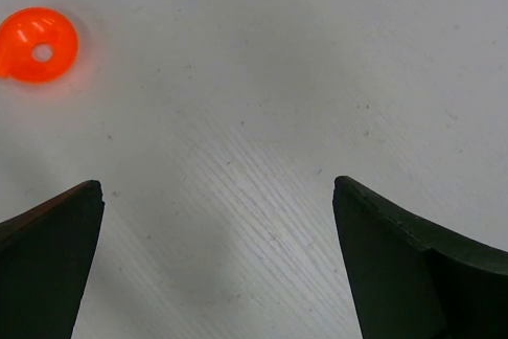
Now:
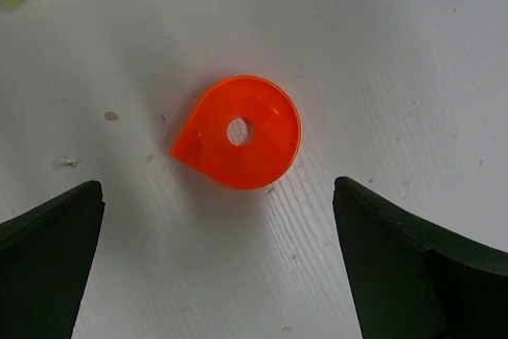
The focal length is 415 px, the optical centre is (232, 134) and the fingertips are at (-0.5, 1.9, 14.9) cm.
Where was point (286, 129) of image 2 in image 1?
[69, 39]
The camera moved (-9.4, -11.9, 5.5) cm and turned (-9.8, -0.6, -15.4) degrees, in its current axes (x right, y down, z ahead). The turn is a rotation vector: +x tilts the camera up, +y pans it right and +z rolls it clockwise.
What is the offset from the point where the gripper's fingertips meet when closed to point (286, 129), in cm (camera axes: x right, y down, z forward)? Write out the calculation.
Match in image 1: (69, 39)
Lens distortion: small
With the camera's turn undone = (69, 39) rotated by (9.8, 0.6, 15.4) degrees = (106, -81)
Disparity in y = -81 - 129 = -210 px
Pixels from centre = -81 - 134 = -215 px
Depth = (focal length * move down - pixels from centre * move ahead) / disparity = (415 * (-11.9) - (-215) * 5.5) / (-210) = (-4938.5 - (-1182.5)) / (-210) = -3756 / (-210) = 17.9 cm
Right of the camera = (x - centre x) * depth / focal length = (286 - 232) * 17.9 / 415 = 2.3 cm
Down from the camera = (y - centre y) * depth / focal length = (129 - 134) * 17.9 / 415 = -0.2 cm
From the fingertips = (right, down, depth) - fingertips = (2.3, -0.2, 17.9) - (-0.5, 1.9, 14.9) = (2.8, -2.1, 3.0) cm
Would the fingertips close on that exact spot? no
